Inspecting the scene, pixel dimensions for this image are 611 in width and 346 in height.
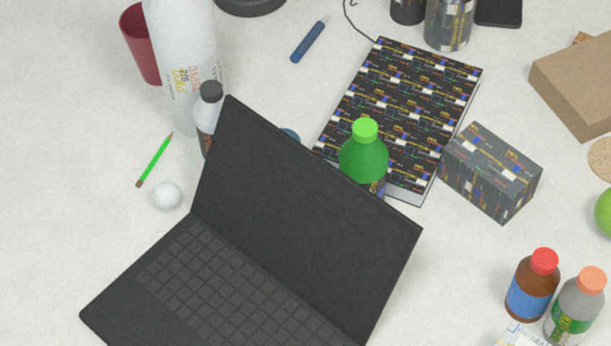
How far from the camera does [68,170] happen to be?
1.169 m

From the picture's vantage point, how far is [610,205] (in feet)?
3.410

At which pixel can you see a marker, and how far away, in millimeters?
(308, 40), 1279 millimeters

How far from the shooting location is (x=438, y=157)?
1.122 metres

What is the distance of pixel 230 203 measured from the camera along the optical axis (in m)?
1.060

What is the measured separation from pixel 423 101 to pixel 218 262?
379 mm

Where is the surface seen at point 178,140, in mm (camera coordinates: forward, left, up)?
(1195, 187, 48)

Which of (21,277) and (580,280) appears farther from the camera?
(21,277)

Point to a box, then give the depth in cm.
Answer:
(489,172), 106.0 cm

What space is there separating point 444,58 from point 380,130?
6.75 inches

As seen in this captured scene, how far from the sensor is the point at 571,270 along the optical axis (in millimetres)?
1056

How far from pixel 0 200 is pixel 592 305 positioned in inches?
31.23

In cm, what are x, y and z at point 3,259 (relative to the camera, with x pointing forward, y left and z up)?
(109.0, 40.4, -11.5)

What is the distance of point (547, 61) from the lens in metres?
1.200

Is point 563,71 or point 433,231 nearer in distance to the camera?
point 433,231

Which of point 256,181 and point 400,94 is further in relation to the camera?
point 400,94

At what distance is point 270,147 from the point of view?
996 mm

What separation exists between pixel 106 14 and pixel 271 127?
506 millimetres

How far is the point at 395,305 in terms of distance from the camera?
1035 millimetres
